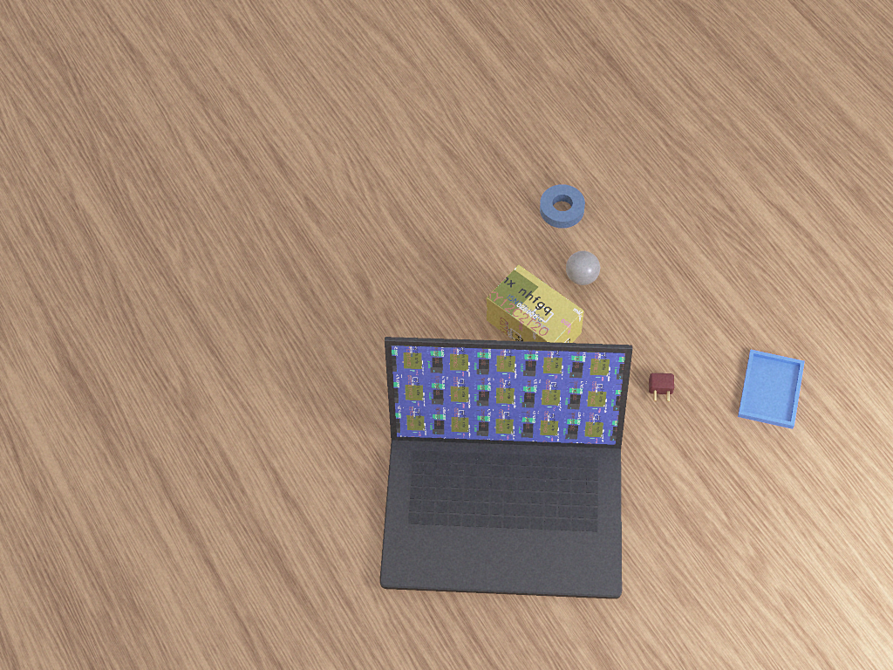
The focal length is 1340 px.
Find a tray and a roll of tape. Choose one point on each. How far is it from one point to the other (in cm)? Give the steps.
Tray: at (771, 389), depth ≈ 195.2 cm
Roll of tape: at (558, 215), depth ≈ 209.0 cm
Difference in the image plane ≈ 40.0 cm
Depth difference = 209.0 - 195.2 = 13.8 cm
Total distance = √(difference in the image plane² + depth difference²) = √(40.0² + 13.8²) = 42.3 cm
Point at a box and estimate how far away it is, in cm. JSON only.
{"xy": [533, 310], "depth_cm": 195.1}
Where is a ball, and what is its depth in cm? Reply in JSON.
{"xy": [582, 268], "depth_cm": 200.8}
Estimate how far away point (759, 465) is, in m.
1.899
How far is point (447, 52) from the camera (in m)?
2.279
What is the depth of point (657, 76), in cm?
223.9
